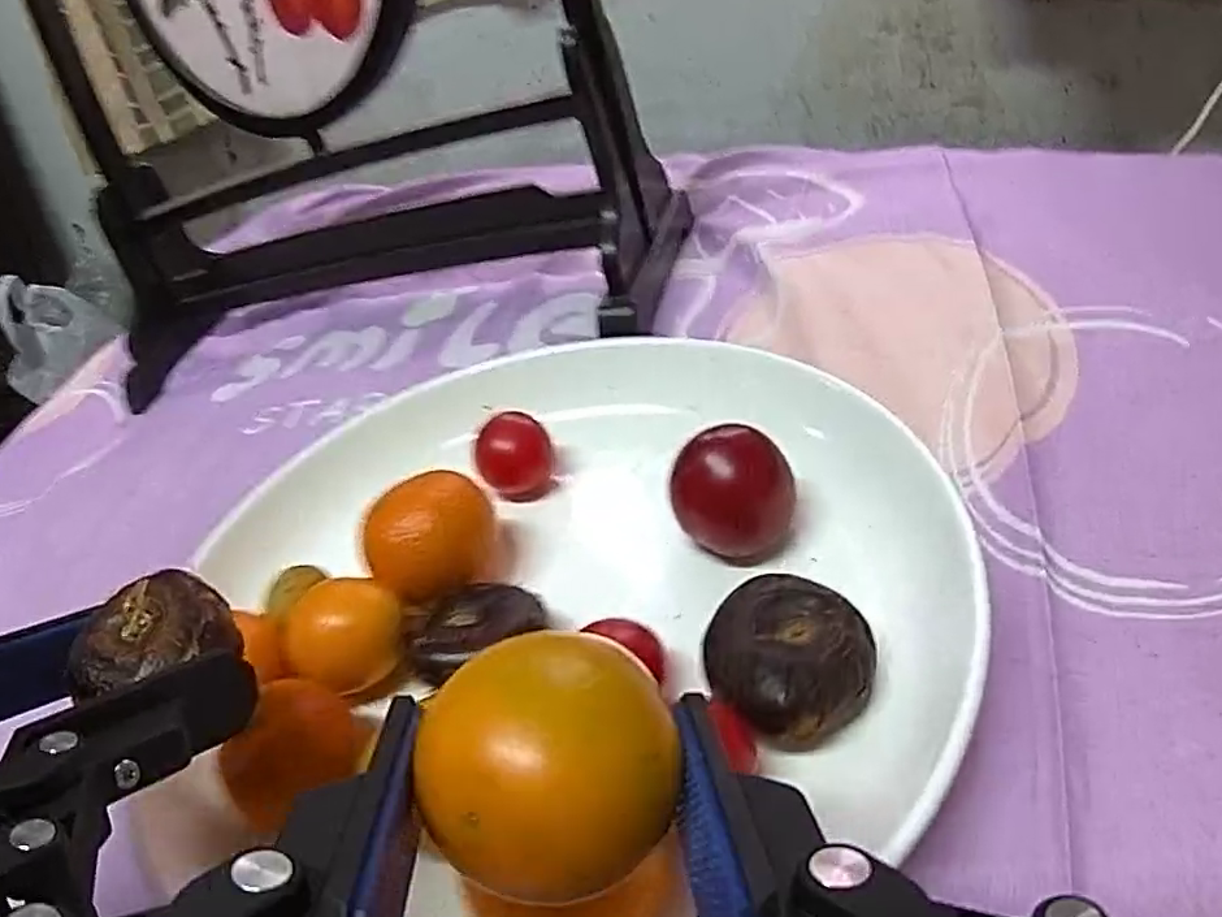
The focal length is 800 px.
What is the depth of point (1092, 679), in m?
0.171
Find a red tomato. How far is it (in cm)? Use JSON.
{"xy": [516, 457], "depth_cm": 27.9}
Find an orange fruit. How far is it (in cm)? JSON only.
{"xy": [546, 756], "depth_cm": 9.7}
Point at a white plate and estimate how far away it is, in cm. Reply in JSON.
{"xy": [885, 532], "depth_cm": 21.7}
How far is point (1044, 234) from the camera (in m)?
0.307
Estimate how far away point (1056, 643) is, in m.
0.182
